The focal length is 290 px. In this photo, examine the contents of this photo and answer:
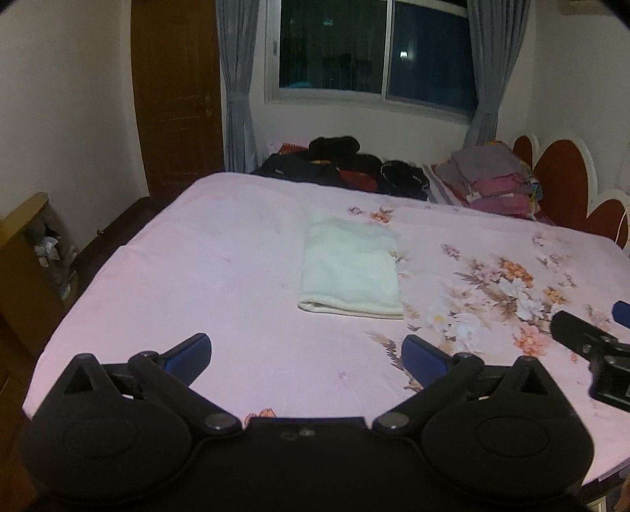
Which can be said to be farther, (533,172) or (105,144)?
(105,144)

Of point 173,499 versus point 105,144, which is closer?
point 173,499

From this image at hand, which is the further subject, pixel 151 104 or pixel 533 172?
pixel 151 104

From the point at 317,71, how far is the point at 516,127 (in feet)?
5.474

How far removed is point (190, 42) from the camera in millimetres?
1653

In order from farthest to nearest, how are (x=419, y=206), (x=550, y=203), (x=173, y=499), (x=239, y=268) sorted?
(x=550, y=203)
(x=419, y=206)
(x=239, y=268)
(x=173, y=499)

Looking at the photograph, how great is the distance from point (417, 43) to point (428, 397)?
240.7 centimetres

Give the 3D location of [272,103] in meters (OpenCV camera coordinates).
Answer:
(-0.265, -1.240, 1.984)

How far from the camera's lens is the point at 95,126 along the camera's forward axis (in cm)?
172.7

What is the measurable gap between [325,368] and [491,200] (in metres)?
1.603

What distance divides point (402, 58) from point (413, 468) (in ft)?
7.827

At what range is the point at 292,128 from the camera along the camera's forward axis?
2.083 meters

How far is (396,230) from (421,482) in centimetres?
73.9

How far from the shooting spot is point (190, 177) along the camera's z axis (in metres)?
2.388

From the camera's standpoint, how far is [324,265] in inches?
24.04

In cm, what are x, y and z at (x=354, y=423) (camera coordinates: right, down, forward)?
(1.1, 3.6, 6.0)

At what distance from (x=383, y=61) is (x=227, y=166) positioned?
147.2cm

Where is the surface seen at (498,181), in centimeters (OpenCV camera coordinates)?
(117.8, -52.0, 146.6)

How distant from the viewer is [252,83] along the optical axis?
1883 mm

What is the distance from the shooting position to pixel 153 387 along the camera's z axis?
7.2 cm

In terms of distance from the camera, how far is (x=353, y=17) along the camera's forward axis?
1542 mm

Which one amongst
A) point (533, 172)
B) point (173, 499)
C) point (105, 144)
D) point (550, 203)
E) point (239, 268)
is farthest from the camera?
point (105, 144)

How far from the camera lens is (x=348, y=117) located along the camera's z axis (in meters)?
1.996
